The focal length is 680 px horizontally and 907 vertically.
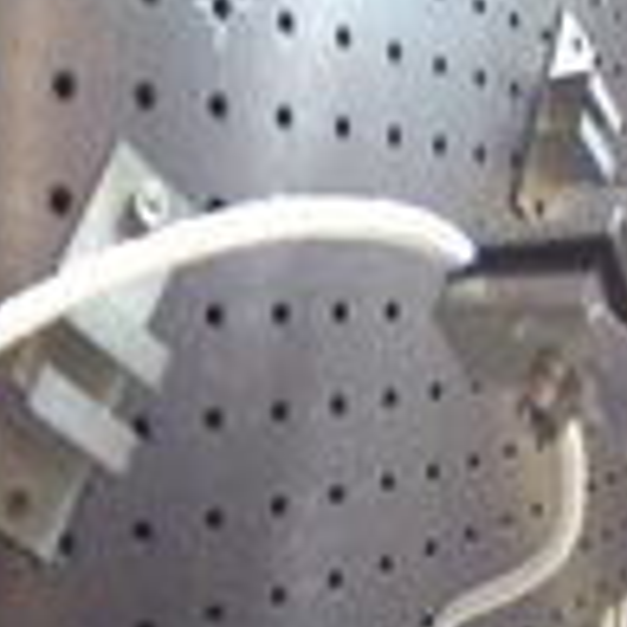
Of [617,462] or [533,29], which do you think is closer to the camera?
[533,29]

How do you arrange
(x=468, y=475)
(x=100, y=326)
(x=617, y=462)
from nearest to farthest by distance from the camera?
(x=100, y=326)
(x=468, y=475)
(x=617, y=462)

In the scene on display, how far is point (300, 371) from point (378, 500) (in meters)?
0.053

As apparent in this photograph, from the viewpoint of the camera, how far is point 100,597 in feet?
0.619

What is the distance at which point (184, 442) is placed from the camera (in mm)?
204

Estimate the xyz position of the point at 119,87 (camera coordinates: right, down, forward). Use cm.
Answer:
(-5.6, -4.9, 18.7)

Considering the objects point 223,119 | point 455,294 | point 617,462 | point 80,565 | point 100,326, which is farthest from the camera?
point 617,462

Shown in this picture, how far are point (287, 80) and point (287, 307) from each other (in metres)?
0.057

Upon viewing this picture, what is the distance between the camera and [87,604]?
18.6 centimetres

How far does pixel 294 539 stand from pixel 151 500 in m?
0.055

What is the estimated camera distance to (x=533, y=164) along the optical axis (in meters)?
0.296

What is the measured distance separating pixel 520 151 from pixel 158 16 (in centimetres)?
17.5

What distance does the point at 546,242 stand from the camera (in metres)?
0.120

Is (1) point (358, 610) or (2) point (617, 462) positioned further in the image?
(2) point (617, 462)

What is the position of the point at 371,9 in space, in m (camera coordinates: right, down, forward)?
(0.021, -0.084, 0.241)

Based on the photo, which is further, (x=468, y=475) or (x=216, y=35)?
(x=468, y=475)

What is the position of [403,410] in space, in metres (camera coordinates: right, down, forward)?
(0.035, 0.028, 0.258)

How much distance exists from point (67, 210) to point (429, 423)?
153mm

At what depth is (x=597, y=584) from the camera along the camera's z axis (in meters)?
0.359

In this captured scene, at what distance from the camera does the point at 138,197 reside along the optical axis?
0.602 feet

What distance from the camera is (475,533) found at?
0.950ft

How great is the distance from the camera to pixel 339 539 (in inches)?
9.52

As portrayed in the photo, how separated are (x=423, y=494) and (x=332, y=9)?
0.145 metres
